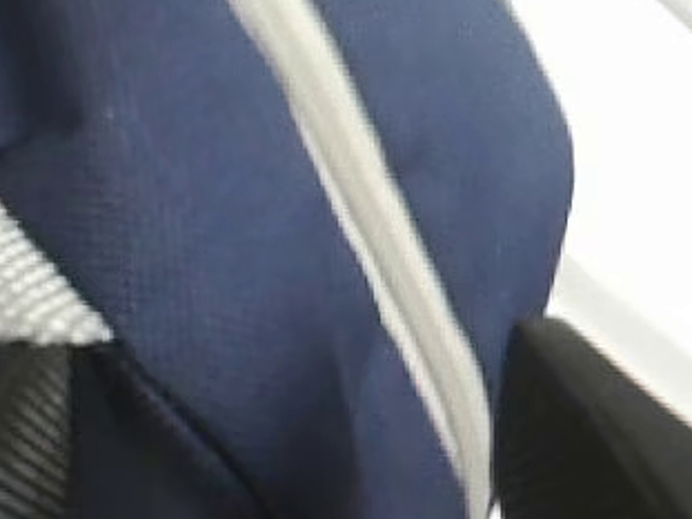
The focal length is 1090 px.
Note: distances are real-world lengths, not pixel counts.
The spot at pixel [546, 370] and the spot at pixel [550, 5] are 577 millimeters apart.
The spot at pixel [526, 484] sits 113 millimeters from the camera.
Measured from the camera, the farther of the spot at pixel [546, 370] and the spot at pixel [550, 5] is the spot at pixel [550, 5].
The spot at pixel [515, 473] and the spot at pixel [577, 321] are 408 millimeters apart.
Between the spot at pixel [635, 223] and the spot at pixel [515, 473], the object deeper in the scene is the spot at pixel [635, 223].
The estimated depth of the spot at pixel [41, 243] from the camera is 114 millimeters.
